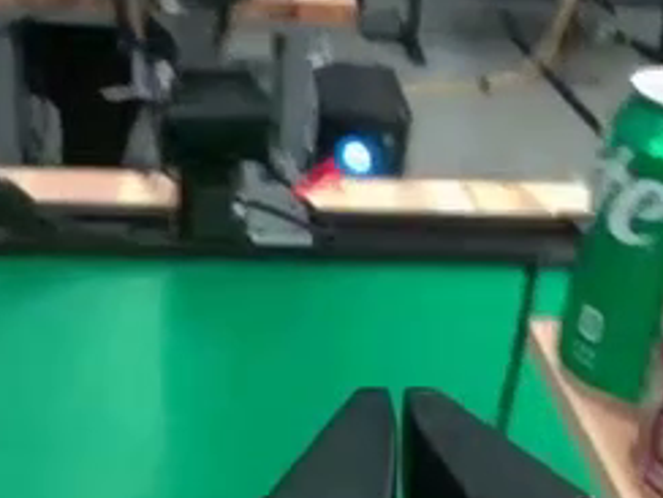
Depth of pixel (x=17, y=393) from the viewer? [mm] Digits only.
561

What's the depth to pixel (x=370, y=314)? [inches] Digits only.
26.4

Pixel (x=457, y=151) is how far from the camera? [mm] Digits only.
3010

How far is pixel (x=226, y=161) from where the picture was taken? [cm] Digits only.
72.2

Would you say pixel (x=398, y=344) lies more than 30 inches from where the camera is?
No

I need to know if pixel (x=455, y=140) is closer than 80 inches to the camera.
No

